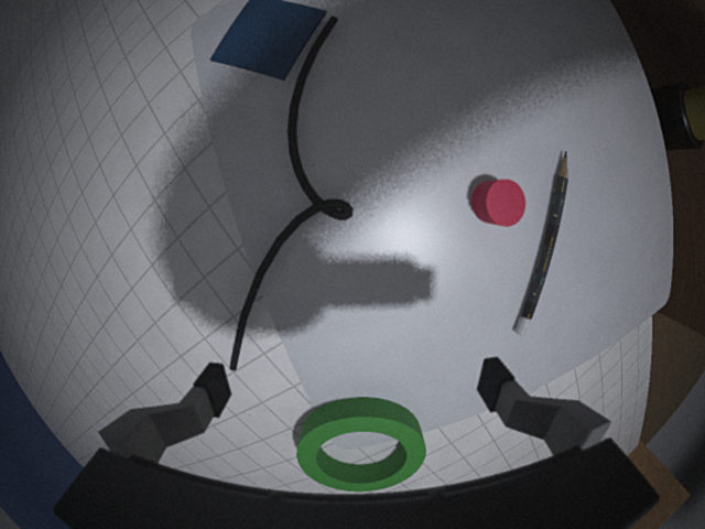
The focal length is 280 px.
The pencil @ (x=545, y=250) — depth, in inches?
About 6.8 in

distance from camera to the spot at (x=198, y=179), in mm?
About 170 mm

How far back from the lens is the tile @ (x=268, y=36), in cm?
About 14.3 cm

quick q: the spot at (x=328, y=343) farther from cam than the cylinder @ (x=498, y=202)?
Yes

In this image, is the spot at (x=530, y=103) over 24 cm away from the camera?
No

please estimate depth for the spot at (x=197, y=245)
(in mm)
About 180 mm

